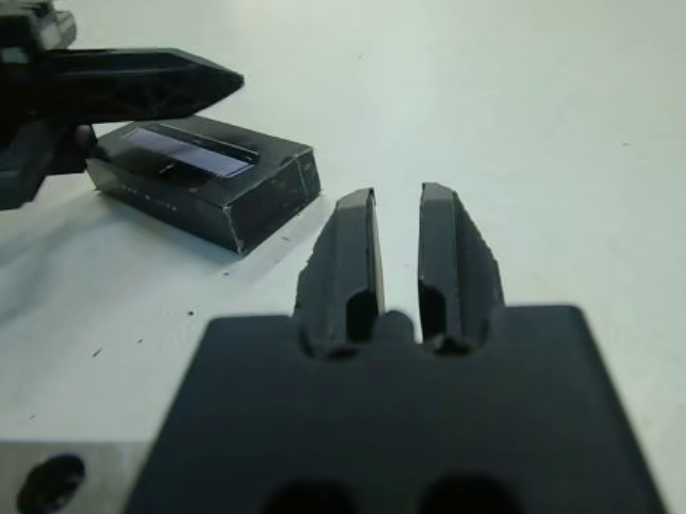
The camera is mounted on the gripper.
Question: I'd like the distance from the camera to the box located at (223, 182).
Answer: 19 centimeters

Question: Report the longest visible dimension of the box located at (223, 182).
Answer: 11 centimeters

